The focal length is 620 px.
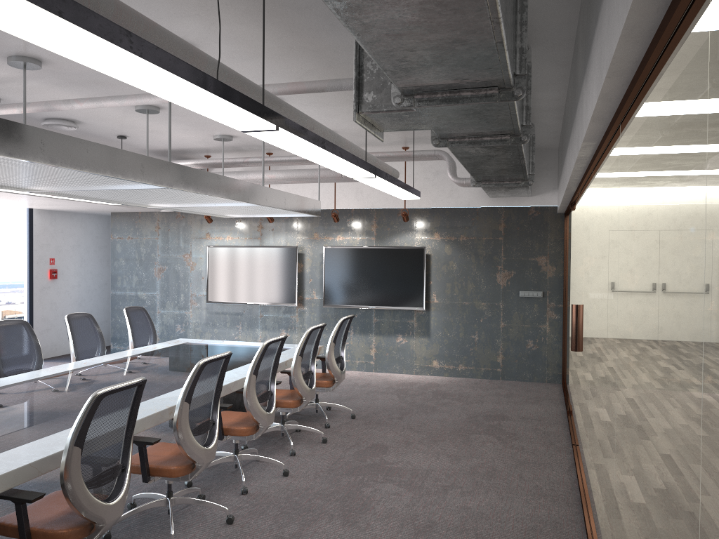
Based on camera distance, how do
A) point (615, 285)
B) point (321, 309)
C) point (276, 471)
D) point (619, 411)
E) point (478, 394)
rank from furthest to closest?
point (321, 309) > point (478, 394) > point (276, 471) > point (615, 285) > point (619, 411)

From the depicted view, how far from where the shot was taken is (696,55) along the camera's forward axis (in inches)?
55.9

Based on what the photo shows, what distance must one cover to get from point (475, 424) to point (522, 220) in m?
3.49

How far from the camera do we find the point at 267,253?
32.8ft

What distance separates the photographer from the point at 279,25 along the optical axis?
421 cm

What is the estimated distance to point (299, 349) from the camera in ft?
18.6

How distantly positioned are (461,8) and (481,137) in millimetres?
2362

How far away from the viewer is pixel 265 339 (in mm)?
10174

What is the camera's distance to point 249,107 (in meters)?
2.94

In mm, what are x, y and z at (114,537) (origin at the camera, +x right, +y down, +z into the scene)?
(-1552, 1699, 3939)

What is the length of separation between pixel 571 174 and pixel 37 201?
7463 mm

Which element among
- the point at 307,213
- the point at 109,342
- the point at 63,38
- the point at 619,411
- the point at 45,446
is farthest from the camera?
the point at 109,342

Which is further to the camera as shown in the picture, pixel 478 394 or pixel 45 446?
pixel 478 394

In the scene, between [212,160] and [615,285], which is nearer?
[615,285]

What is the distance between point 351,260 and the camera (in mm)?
9607

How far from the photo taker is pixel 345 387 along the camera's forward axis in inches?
335

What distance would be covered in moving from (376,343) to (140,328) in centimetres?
364

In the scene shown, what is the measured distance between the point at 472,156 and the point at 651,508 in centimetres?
394

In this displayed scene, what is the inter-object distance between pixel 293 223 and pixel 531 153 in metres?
4.27

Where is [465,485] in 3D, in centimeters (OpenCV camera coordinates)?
(83, 170, 490)

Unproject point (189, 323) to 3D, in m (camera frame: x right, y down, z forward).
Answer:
(-2.88, 0.91, 10.56)

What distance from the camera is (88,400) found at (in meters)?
2.94

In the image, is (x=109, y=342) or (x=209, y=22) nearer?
(x=209, y=22)
